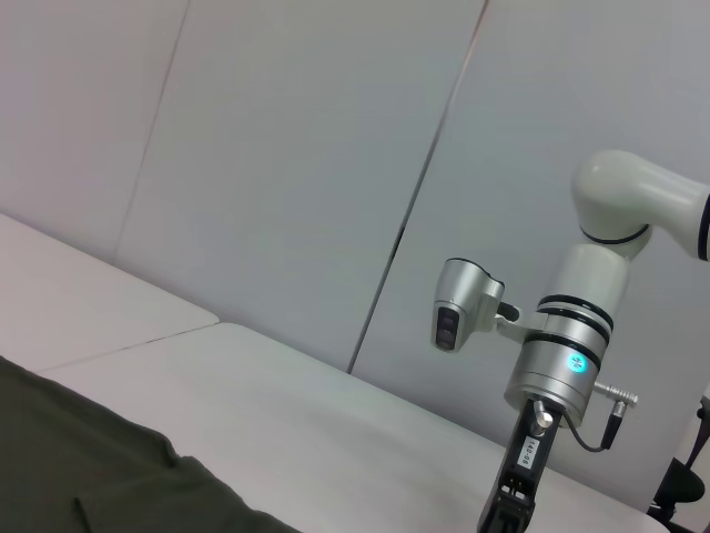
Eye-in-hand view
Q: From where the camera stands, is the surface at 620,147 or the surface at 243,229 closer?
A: the surface at 620,147
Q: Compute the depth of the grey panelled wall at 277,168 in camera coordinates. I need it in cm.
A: approx. 90.1 cm
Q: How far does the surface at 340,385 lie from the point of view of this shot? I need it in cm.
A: approx. 83.6 cm
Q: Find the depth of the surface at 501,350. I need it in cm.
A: approx. 83.6 cm
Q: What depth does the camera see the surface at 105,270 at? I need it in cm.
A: approx. 95.3 cm
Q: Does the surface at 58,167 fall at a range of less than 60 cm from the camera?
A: no
